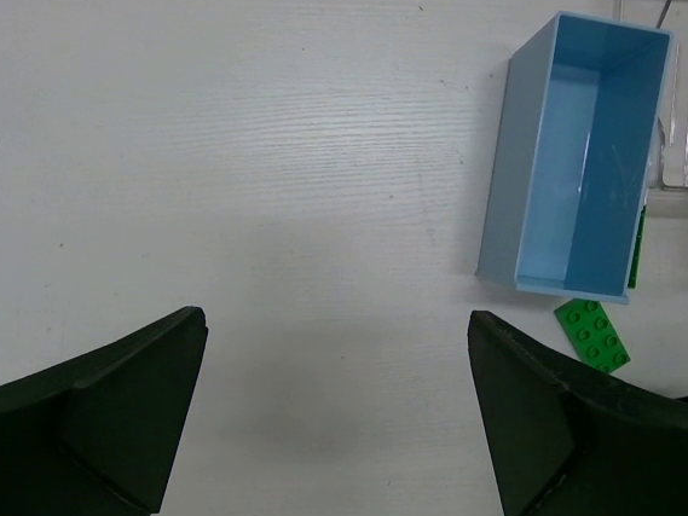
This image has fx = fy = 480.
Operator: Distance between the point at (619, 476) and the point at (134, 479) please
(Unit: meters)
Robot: 0.096
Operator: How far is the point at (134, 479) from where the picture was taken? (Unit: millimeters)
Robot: 105
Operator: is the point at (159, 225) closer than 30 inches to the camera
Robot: Yes.
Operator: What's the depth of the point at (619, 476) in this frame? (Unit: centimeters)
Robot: 6.3
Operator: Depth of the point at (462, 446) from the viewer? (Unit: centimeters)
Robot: 36.4
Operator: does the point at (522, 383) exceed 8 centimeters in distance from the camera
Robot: Yes.
